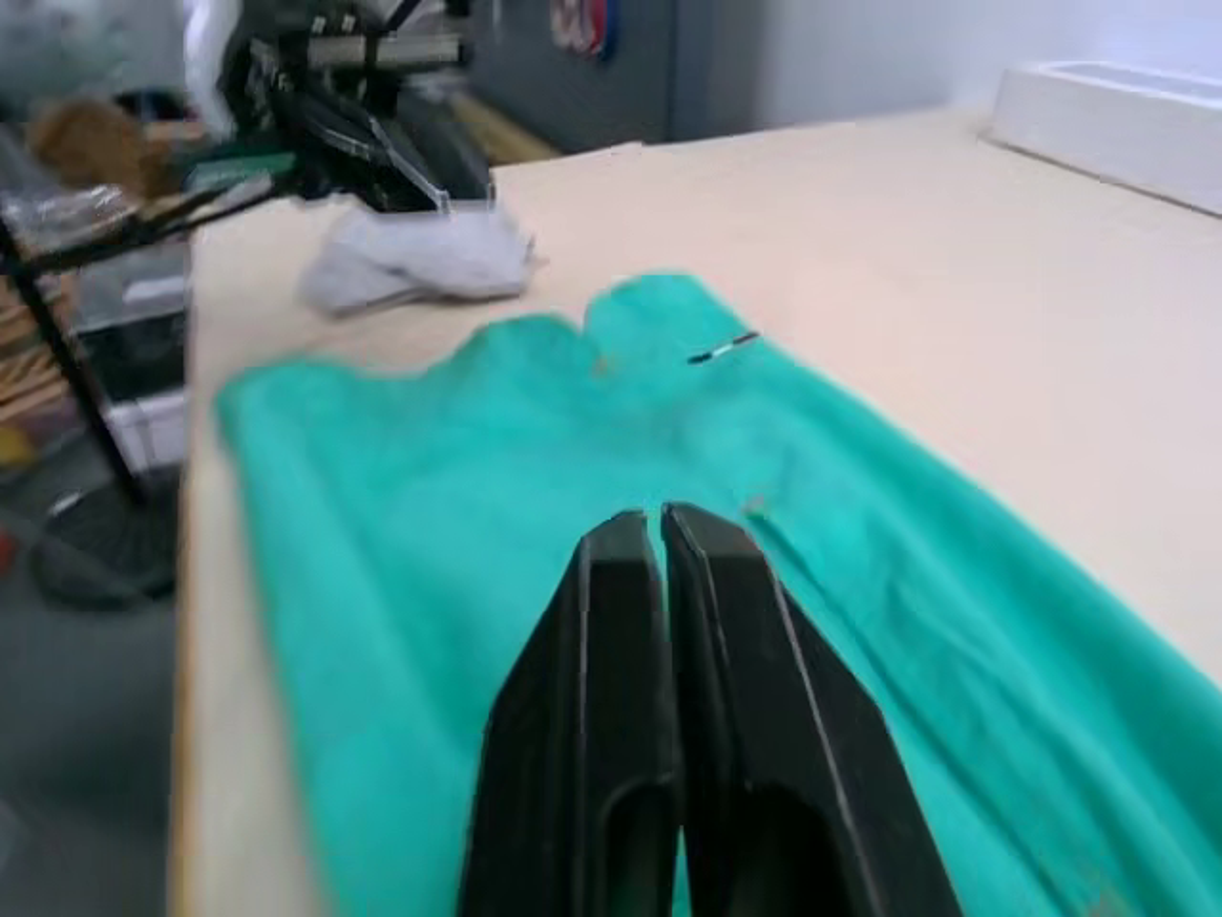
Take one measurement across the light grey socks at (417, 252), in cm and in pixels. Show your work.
True span ≈ 13.5 cm
Endpoints: (309, 264), (530, 241)
Span in the image = sqrt((530 - 309)^2 + (264 - 241)^2) = 222 px
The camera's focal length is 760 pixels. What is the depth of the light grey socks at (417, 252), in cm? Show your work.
Distance = focal length * true span / span in the image = 760 * 13.5 / 222 = 46.2 cm
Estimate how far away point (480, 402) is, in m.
0.296
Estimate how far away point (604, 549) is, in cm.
7.9
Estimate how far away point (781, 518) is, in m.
0.240
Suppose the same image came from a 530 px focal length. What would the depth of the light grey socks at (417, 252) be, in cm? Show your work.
Distance = focal length * true span / span in the image = 530 * 13.5 / 222 = 32.2 cm
